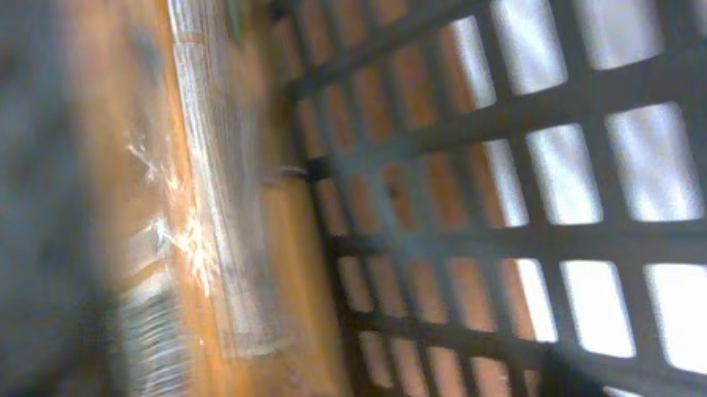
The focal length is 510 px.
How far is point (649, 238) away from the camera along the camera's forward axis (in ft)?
0.404

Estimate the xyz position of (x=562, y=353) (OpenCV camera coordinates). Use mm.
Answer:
(60, 45, 152)

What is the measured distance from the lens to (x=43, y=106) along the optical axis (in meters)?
0.204

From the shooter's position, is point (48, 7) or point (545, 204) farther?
point (48, 7)

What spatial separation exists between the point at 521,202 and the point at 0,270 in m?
0.194

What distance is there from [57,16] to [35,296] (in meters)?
0.118

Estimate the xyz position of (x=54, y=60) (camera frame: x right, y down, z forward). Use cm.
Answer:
(-12.7, -5.8, 20.7)

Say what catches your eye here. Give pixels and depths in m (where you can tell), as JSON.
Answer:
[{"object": "package", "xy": [189, 183]}, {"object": "lattice wall", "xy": [536, 134], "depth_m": 0.140}]

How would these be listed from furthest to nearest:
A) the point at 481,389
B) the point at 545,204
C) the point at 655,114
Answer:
the point at 481,389 > the point at 545,204 > the point at 655,114

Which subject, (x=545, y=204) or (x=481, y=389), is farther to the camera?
(x=481, y=389)

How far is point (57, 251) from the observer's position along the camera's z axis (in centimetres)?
20.4

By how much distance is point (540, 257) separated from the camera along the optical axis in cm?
15.0

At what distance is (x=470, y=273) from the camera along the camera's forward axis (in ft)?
0.572

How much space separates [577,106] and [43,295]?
0.204 metres

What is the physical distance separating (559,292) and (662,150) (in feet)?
0.164

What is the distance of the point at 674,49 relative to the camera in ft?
0.354

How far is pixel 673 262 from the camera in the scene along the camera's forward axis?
0.120m

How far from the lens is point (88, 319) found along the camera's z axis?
20.8 cm
